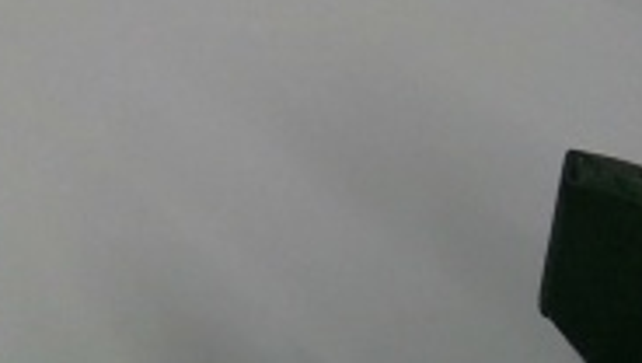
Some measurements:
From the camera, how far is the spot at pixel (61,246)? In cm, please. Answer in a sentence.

Seen from the camera, the spot at pixel (61,246) lies at a depth of 17.0 centimetres.

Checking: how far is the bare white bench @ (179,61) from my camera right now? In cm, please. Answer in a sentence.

The distance between the lens and the bare white bench @ (179,61) is 20.1 centimetres.

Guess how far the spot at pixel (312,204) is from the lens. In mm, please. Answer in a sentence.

Measured from the camera, the spot at pixel (312,204) is 174 millimetres away.

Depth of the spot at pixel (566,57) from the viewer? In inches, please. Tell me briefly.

The spot at pixel (566,57) sits 7.7 inches from the camera.

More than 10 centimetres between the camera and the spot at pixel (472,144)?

Yes

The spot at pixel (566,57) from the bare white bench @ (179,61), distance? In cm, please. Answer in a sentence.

In the real scene, the spot at pixel (566,57) and the bare white bench @ (179,61) are separated by 9.7 centimetres, point to point.

